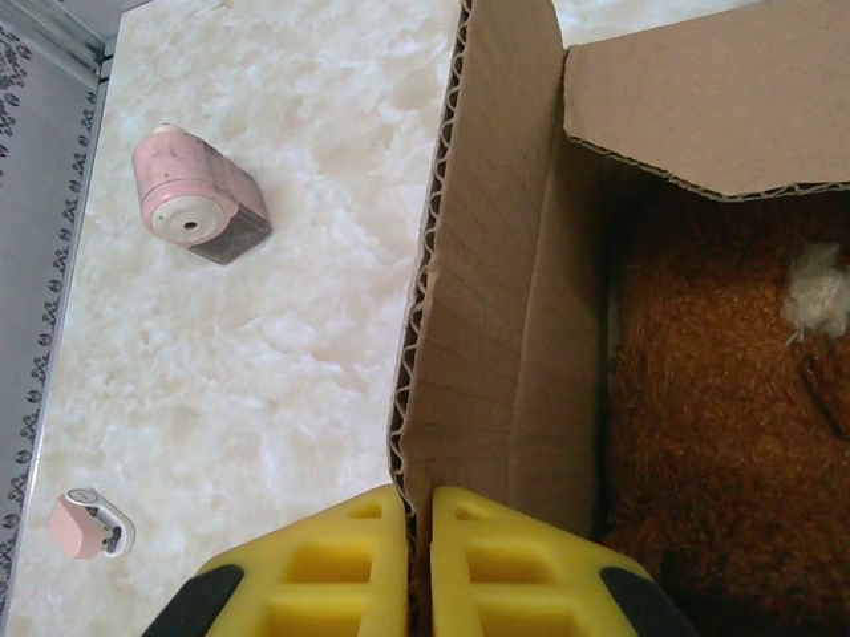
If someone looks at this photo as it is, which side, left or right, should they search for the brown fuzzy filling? Right
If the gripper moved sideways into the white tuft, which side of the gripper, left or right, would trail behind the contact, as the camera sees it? Left
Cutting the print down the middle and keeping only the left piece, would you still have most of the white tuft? No
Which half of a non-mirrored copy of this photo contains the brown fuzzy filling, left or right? Right
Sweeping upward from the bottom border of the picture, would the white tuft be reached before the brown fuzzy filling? No
